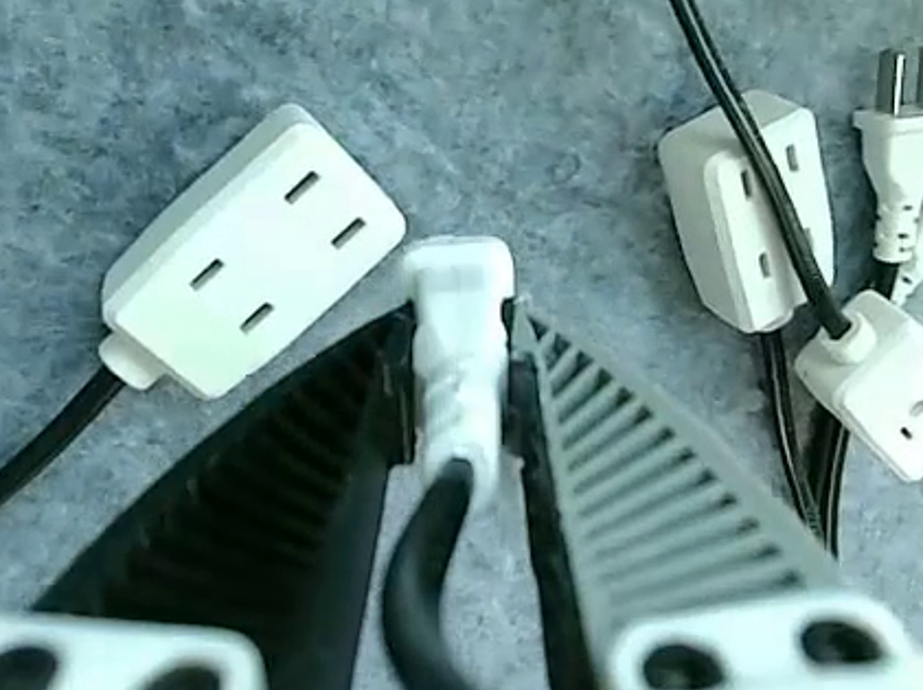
Operator: Were the white outlet socket at 251,250 swapped with the small cube socket at 899,395, would the white outlet socket at 251,250 move toward the left side of the frame?
Robot: No
Operator: In standard image coordinates, where y grows downward, which of the small cube socket at 899,395 or the white outlet socket at 251,250 has the larger y value?
Robot: The small cube socket
Operator: If you walked around to the far side and faced the camera, would the small cube socket at 899,395 be on your right or left relative to the white outlet socket at 251,250?
Robot: Left
